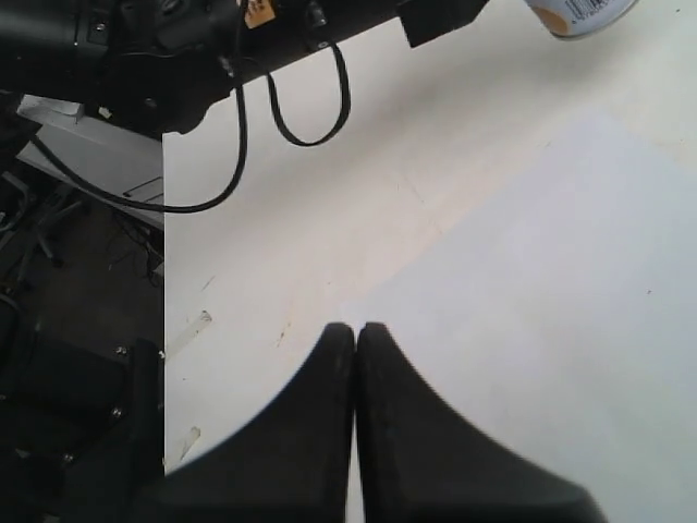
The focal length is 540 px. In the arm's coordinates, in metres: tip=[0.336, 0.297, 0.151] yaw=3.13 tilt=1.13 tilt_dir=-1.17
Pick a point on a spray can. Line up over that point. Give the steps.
Spray can: pixel (570, 19)
Spot straight below the gripper: (603, 504)
Error right in the picture ≈ 0.059 m, ignoring height (the point only appears left of the landing spot because of the viewpoint)
Error up in the picture ≈ 0.235 m
Picture right, in the arm's axes = (cos(yaw), sin(yaw)) = (cos(3.13), sin(3.13)) = (-1.000, 0.012)
Picture up, in the arm's axes = (-sin(yaw), cos(yaw)) = (-0.012, -1.000)
Move = error right × picture right + error up × picture up = 0.059 × (-1.000, 0.012) + 0.235 × (-0.012, -1.000) = (-0.062, -0.234) m
Target = tip + move = (0.336, 0.297) + (-0.062, -0.234) = (0.274, 0.063) m
Distance to move = √((-0.062)² + (-0.234)²) = 0.242 m
Already lined up (within 0.02 m)? 0.242 ≥ 0.02, so no
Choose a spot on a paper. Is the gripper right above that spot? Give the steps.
Paper: pixel (548, 316)
Spot straight below the gripper: (603, 504)
Error right in the picture ≈ -0.005 m
Error up in the picture ≈ 0.091 m
Picture right, in the arm's axes = (cos(yaw), sin(yaw)) = (cos(3.13), sin(3.13)) = (-1.000, 0.012)
Picture up, in the arm's axes = (-sin(yaw), cos(yaw)) = (-0.012, -1.000)
Move = error right × picture right + error up × picture up = -0.005 × (-1.000, 0.012) + 0.091 × (-0.012, -1.000) = (0.004, -0.091) m
Target = tip + move = (0.336, 0.297) + (0.004, -0.091) = (0.340, 0.206) m
Distance to move = √(0.004² + (-0.091)²) = 0.091 m
Lined up (within 0.02 m)? 0.091 ≥ 0.02, so no
